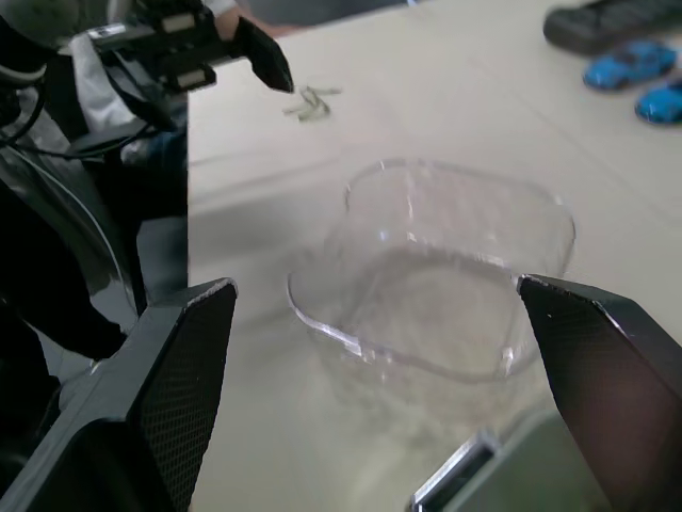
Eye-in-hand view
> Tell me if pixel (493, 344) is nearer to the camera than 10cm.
no
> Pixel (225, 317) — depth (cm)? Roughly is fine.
about 9cm
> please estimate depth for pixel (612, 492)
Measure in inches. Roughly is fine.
about 3in
